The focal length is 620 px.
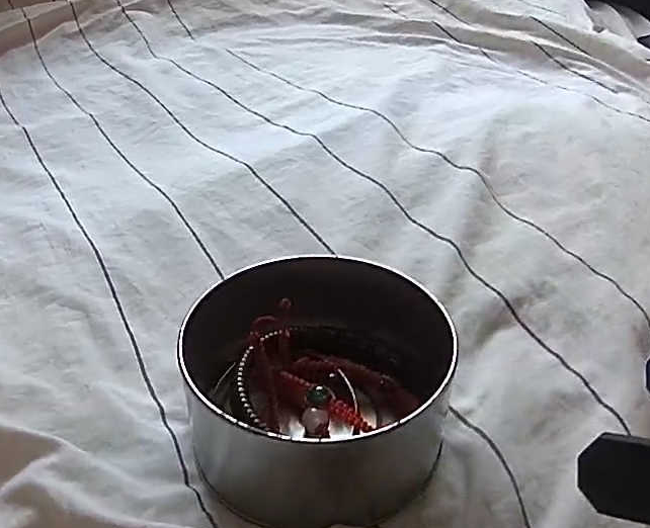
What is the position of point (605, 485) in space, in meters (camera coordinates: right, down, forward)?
(0.063, 0.043, 0.119)

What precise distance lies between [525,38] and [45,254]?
559mm

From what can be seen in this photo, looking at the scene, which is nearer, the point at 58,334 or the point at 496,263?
the point at 58,334

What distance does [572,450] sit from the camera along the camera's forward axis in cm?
21.8

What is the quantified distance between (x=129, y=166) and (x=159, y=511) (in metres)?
0.288

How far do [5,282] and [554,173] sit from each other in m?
0.327

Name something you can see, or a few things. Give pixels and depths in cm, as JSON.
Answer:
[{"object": "striped white sheet", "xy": [51, 220], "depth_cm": 33.9}, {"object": "round metal tin", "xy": [317, 463], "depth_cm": 18.1}]

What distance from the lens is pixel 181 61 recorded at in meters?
0.583

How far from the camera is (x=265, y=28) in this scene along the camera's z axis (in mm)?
665

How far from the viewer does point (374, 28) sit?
67.4 cm

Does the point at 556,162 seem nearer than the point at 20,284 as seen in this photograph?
No

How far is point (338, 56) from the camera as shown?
0.588 meters

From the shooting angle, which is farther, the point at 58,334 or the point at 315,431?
the point at 58,334

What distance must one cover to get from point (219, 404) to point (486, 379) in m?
0.111

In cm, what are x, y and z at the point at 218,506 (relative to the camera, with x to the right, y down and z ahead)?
(-3.6, 8.6, 20.8)

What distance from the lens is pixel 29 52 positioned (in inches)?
24.76

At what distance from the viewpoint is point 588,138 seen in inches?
16.44

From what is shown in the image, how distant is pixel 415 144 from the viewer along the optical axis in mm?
415
